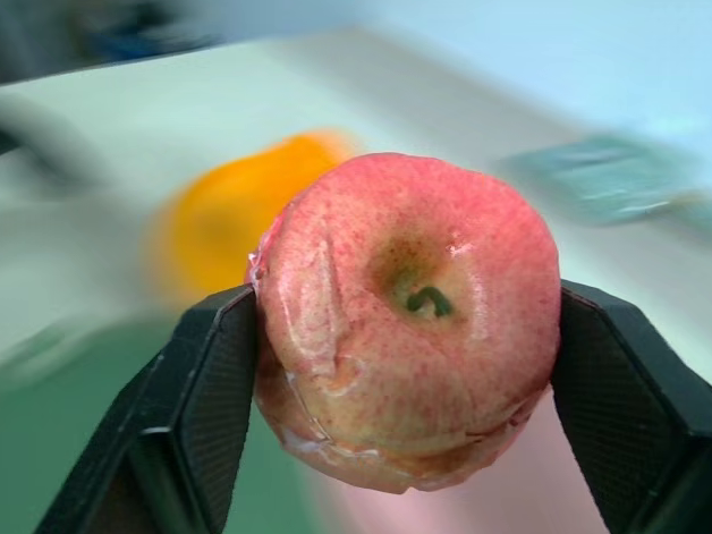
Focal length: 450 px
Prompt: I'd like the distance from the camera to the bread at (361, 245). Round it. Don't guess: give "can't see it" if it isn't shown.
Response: can't see it

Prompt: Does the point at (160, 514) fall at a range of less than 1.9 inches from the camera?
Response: Nope.

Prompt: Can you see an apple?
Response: Yep.

